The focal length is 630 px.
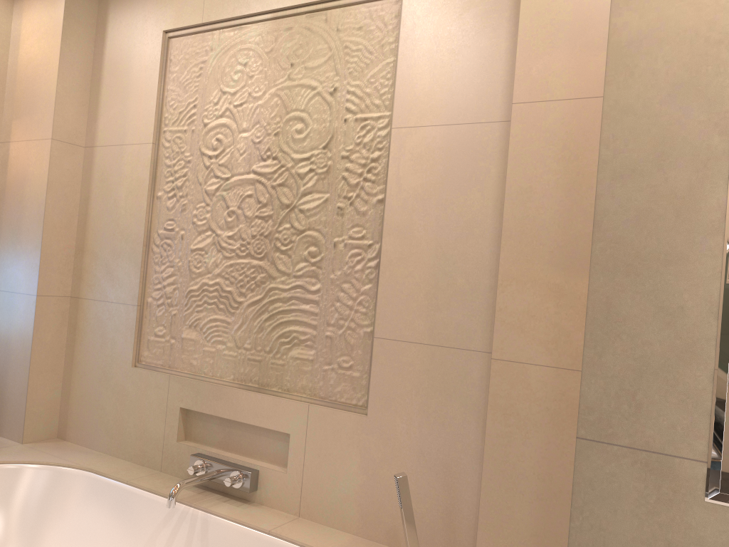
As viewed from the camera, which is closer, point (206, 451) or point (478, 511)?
point (478, 511)

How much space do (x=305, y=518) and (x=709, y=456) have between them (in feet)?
5.14

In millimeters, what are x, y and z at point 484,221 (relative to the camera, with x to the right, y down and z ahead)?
(334, -144, 1758)

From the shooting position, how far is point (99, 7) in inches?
106

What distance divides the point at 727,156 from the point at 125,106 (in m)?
2.41

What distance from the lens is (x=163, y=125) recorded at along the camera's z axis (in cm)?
249

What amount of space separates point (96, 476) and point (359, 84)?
167 cm

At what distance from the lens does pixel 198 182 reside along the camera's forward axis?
7.79ft

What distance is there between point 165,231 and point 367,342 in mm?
999

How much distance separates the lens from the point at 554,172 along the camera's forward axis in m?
1.52

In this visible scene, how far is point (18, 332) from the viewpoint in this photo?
2603 millimetres

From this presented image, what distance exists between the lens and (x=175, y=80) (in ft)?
8.11

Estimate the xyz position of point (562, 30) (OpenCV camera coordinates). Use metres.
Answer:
(0.48, -0.59, 1.53)

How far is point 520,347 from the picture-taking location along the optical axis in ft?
5.03

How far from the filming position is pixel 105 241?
102 inches

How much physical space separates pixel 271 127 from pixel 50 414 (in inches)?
60.6

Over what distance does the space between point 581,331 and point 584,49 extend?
0.67m

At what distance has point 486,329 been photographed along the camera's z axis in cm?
174

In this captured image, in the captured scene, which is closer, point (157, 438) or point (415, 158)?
point (415, 158)

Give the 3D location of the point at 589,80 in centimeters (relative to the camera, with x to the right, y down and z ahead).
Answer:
(53, -46, 149)

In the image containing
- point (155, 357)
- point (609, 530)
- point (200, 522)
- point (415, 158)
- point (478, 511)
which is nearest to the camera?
point (609, 530)

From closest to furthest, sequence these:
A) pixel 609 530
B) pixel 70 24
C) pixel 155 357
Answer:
pixel 609 530 → pixel 155 357 → pixel 70 24
